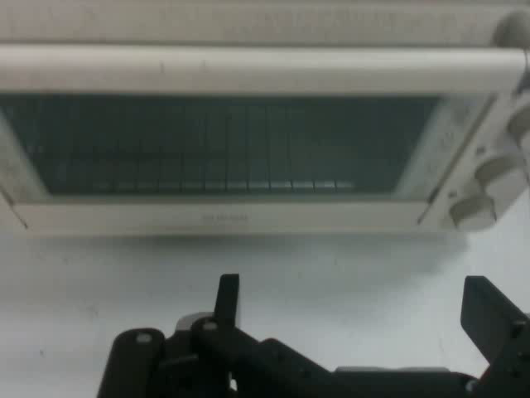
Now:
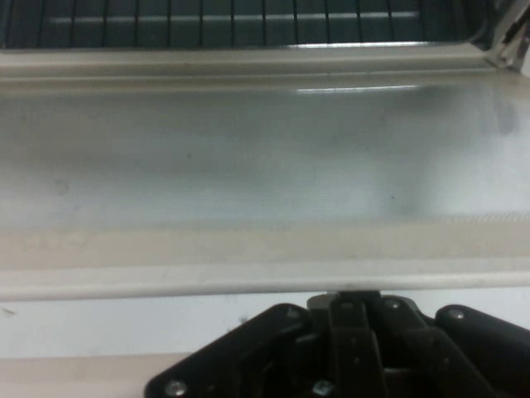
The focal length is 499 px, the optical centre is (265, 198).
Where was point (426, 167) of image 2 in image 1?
[371, 294]
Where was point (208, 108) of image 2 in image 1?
[208, 248]
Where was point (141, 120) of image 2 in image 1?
[158, 257]
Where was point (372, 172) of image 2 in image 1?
[330, 297]
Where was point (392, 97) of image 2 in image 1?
[344, 241]
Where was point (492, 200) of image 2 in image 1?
[420, 320]
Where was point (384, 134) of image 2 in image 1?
[339, 269]
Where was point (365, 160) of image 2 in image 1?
[325, 288]
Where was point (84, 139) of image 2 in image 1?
[115, 272]
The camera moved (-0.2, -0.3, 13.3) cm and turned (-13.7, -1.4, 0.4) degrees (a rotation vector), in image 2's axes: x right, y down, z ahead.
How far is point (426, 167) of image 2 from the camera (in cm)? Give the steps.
In image 1: (371, 294)
Lens distortion: small
Corrected for the turn = (371, 294) rotated by (13.7, 1.4, -0.4) degrees = (382, 173)
Shift in x = 382 − 426 = -44 px
Pixels from centre = 382 − 265 = 117 px
Depth = (focal length × move right − pixels from centre × move ahead) / shift = (499 × (-0.2) − 117 × 13.3) / (-44) = (-99.8 − 1556.1) / (-44) = -1655.9 / (-44) = 37.6 cm
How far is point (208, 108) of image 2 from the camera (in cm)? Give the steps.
In image 1: (208, 248)
Lens distortion: small
Corrected for the turn = (208, 248) rotated by (13.7, 1.4, -0.4) degrees = (220, 128)
Shift in y = 128 − 108 = 20 px
Pixels from centre = 128 − 198 = -70 px
Depth = (focal length × move down − pixels from centre × move ahead) / shift = (499 × (-0.3) − (-70) × 13.3) / 20 = (-149.7 − (-931)) / 20 = 781.3 / 20 = 39.1 cm
